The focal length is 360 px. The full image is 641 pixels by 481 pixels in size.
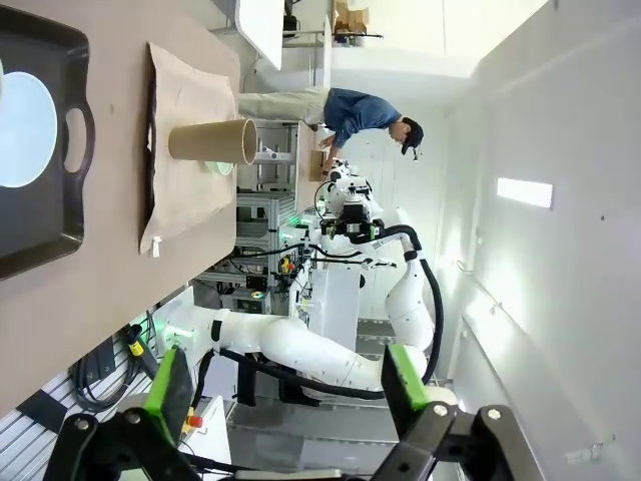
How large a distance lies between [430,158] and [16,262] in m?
5.514

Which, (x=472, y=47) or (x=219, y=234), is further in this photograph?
(x=472, y=47)

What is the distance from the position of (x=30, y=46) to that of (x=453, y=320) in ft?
16.939

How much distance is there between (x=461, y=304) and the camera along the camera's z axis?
457.2 cm

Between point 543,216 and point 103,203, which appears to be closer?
point 103,203

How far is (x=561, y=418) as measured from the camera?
74.58 inches

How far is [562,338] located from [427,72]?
385.8cm

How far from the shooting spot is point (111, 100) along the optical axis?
466 mm

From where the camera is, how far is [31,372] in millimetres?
338

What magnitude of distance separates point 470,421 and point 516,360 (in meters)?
3.357

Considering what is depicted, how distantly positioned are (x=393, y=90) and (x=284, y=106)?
2970 mm

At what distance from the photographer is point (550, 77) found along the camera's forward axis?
2.435 metres

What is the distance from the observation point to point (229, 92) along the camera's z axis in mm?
905

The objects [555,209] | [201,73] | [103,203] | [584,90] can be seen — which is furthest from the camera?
[555,209]

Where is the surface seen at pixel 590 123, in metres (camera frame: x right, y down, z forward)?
(1.935, -0.866, 1.906)

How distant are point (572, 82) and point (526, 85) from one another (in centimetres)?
87.8

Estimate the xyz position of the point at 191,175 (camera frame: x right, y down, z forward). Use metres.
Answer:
(-0.267, -0.158, 0.759)

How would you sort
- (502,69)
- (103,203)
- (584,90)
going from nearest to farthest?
1. (103,203)
2. (584,90)
3. (502,69)

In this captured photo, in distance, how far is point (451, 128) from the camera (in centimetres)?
503.1

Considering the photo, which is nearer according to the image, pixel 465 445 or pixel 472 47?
pixel 465 445

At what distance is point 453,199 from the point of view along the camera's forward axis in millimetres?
5049

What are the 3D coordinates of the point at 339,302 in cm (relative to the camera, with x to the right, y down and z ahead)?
(21.5, 45.5, 302.2)

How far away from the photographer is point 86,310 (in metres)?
0.456
